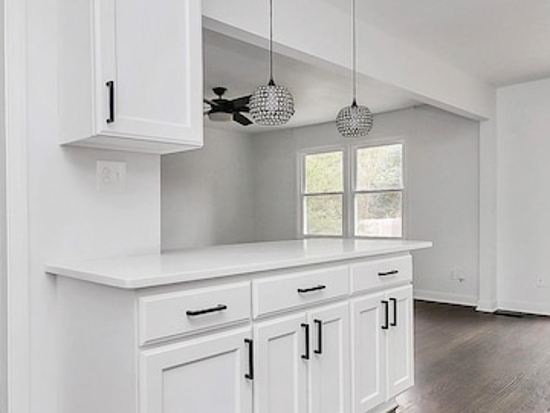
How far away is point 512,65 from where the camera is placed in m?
4.68

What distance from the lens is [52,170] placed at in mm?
1968

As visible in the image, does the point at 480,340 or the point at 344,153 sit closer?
the point at 480,340

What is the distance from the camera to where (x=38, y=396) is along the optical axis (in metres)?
1.89

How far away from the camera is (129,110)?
1836mm

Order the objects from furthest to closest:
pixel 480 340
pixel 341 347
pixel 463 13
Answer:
pixel 480 340 > pixel 463 13 > pixel 341 347

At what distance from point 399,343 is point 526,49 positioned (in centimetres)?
304

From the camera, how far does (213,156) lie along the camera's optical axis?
791 centimetres

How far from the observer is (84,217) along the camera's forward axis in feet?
6.67

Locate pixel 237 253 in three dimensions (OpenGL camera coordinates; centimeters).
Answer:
(-16, -21, -225)

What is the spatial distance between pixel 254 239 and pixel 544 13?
19.2ft

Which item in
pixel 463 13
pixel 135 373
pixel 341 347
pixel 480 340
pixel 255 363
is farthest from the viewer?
pixel 480 340

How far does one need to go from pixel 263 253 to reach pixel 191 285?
26.0 inches

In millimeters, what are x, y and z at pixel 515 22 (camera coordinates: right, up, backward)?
(1757, 1334, -3668)

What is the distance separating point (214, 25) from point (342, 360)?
1.84 metres

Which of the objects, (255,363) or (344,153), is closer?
(255,363)

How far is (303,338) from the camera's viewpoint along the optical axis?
6.47ft

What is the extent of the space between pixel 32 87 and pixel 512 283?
16.7 feet

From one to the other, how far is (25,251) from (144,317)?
0.68 metres

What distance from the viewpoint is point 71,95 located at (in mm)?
1921

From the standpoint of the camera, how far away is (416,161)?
6404 millimetres

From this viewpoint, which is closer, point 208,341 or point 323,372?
point 208,341

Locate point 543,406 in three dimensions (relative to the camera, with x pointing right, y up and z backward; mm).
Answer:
(1507, -1121, -2695)
